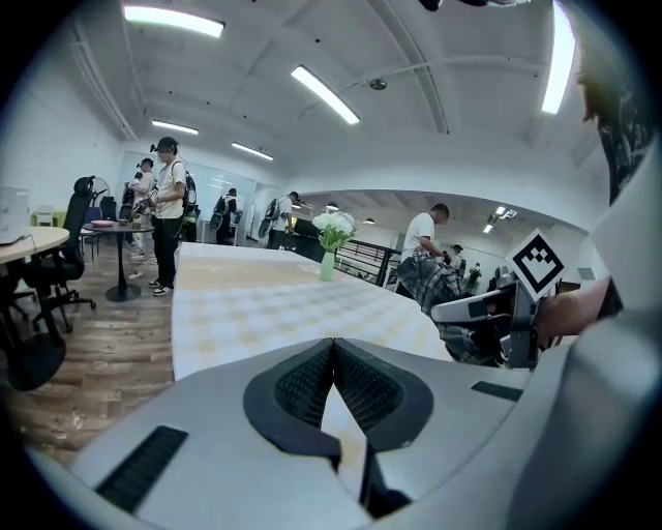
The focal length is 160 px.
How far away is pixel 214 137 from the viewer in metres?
3.78

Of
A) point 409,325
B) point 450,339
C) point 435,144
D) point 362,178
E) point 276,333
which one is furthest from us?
point 362,178

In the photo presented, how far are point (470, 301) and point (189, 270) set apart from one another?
2.343 feet

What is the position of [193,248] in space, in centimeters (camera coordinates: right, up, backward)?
(-73.2, 8.2, -67.4)

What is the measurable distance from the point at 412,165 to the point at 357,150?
66.36 inches

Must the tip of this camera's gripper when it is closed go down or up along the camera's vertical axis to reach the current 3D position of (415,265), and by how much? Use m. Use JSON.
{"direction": "up", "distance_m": 0.051}

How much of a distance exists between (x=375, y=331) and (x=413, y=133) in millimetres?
4363

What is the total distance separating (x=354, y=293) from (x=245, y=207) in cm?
647.1

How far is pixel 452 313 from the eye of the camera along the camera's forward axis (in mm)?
178

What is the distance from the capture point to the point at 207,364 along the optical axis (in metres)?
0.17

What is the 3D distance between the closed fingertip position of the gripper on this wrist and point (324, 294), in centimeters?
45.6

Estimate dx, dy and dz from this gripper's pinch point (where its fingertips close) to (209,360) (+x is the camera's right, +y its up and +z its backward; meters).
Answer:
(-0.188, -0.089, -0.064)

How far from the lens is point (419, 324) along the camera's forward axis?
0.48 m

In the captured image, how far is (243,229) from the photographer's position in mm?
5743

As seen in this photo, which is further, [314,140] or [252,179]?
[252,179]

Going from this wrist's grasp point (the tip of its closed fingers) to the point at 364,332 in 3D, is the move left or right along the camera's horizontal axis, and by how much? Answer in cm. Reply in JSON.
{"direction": "right", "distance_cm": 7.5}

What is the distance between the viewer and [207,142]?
12.121 ft

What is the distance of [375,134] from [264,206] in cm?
492.8

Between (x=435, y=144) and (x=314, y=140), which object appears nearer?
(x=435, y=144)

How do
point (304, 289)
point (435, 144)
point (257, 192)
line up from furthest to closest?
point (257, 192) > point (435, 144) > point (304, 289)

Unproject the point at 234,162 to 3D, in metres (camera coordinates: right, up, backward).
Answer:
(-3.591, 3.783, -4.628)

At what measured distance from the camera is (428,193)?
288.1 cm

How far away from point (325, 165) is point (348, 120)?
8.638 ft

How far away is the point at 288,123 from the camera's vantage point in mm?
3655

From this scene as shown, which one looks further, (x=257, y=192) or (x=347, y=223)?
(x=257, y=192)

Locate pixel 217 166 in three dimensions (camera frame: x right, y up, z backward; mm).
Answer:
(-4021, 3475, -4273)

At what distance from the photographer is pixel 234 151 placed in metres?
4.49
